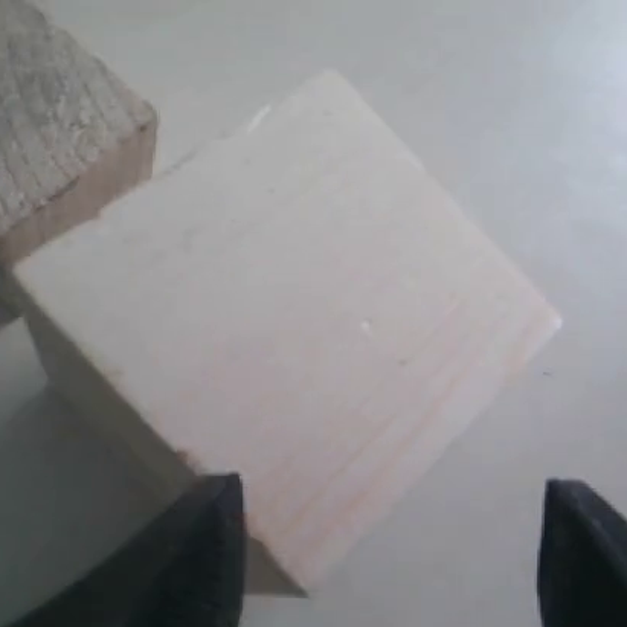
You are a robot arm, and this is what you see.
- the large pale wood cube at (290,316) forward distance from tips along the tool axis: 0.034 metres
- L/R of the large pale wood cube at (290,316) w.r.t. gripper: Left
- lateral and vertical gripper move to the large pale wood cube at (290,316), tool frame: Left by 0.021 metres / up by 0.024 metres
